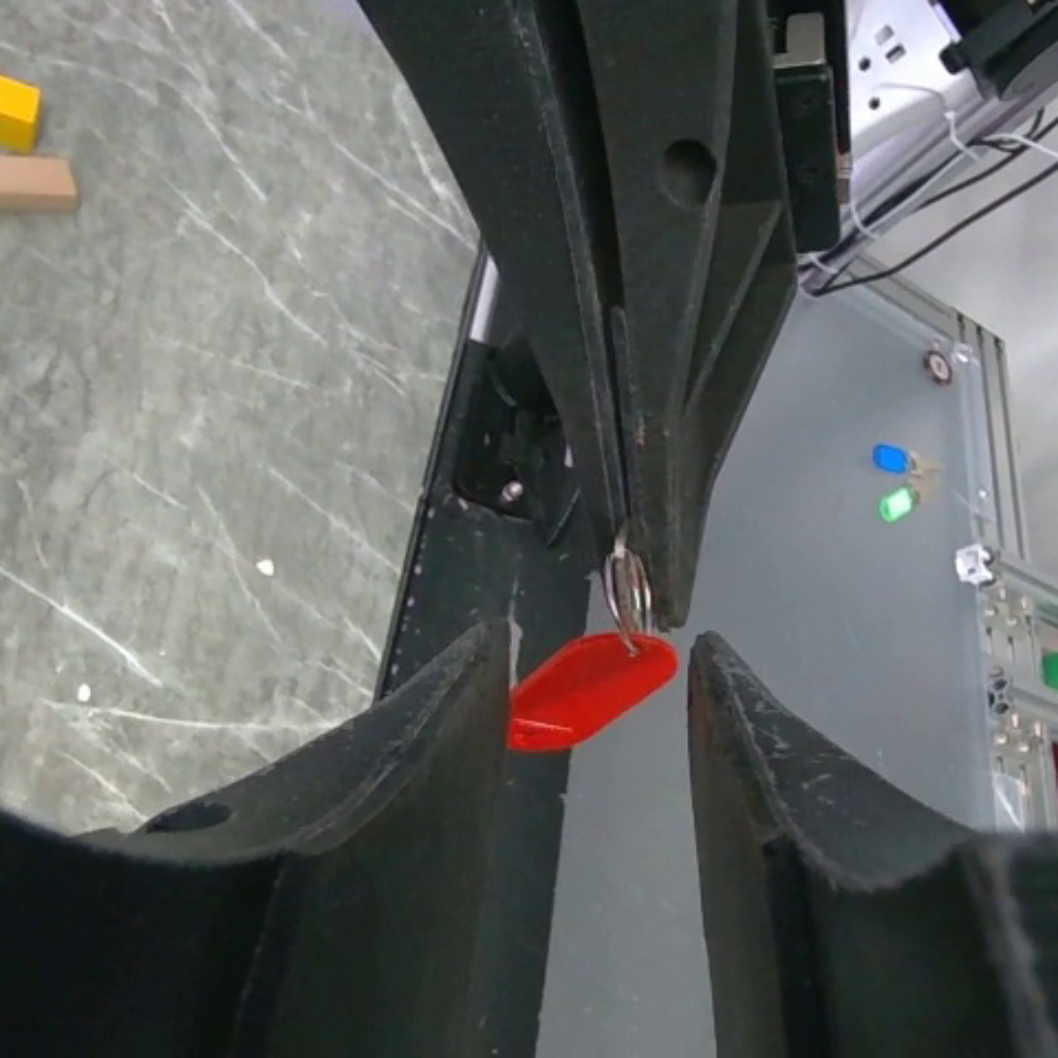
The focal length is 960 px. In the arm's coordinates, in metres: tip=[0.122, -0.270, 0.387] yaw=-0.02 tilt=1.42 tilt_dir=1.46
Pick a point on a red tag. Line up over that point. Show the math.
Red tag: at (589, 682)
Going straight down, the gripper lands at: (192, 908)
Gap right in the image ~ 0.009 m
Gap up in the image ~ 0.002 m
Image right, in the arm's axes = (cos(yaw), sin(yaw)) = (cos(-0.02), sin(-0.02)) = (1.000, -0.020)
Image up, in the arm's axes = (-sin(yaw), cos(yaw)) = (0.020, 1.000)
Move = gap right * image right + gap up * image up = 0.009 * (1.000, -0.020) + 0.002 * (0.020, 1.000) = (0.009, 0.002) m
Target = tip + move = (0.122, -0.270) + (0.009, 0.002) = (0.131, -0.268) m
Distance to move = sqrt(0.009**2 + 0.002**2) = 0.009 m
Lined up to begin with (within 0.02 m)? 0.009 < 0.02, so yes
